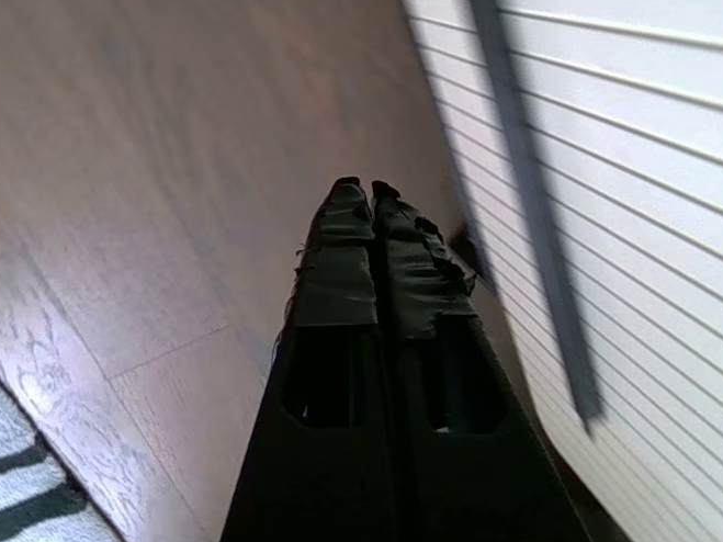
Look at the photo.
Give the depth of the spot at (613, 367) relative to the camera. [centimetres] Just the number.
43.3
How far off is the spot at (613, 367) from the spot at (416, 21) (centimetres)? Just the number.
26.2
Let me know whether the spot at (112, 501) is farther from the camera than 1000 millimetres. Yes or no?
no
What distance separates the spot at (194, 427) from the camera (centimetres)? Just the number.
71.6
